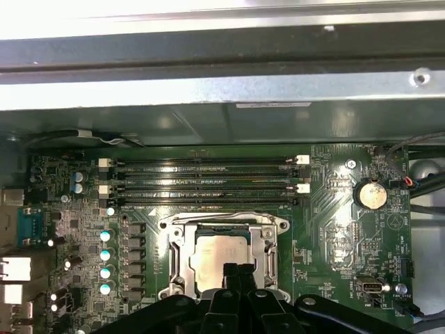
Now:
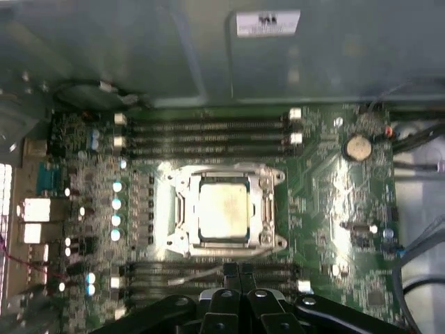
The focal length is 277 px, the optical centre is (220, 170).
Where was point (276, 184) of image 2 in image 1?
[279, 233]
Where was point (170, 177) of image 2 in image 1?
[162, 225]
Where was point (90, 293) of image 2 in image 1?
out of view
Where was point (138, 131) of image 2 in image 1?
[126, 173]
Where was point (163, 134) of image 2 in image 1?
[154, 177]
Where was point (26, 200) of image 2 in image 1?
[4, 258]
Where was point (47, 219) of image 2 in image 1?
[28, 278]
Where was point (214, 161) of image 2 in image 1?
[211, 207]
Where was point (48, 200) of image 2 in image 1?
[28, 259]
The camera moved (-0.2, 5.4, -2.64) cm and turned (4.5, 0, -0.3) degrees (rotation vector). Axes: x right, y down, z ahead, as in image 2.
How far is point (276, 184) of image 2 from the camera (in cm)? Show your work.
In image 1: (279, 233)
Lens distortion: small
Without the rotation = (279, 233) rotated by (-4.5, 0, 0.3) degrees = (280, 257)
Disparity in y = 257 - 184 = 73 px
Pixels from centre = 257 - 170 = 87 px
Depth = (focal length * move down - pixels from centre * move ahead) / disparity = (277 * 5.4 - 87 * (-2.64)) / 73 = (1495.8 - (-229.68)) / 73 = 1725.48 / 73 = 23.6 cm
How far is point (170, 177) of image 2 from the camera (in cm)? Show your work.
In image 1: (162, 225)
Lens distortion: small
Without the rotation = (162, 225) rotated by (-4.5, 0, 0.3) degrees = (161, 248)
Disparity in y = 248 - 177 = 71 px
Pixels from centre = 248 - 170 = 78 px
Depth = (focal length * move down - pixels from centre * move ahead) / disparity = (277 * 5.4 - 78 * (-2.64)) / 71 = (1495.8 - (-205.92)) / 71 = 1701.72 / 71 = 24.0 cm
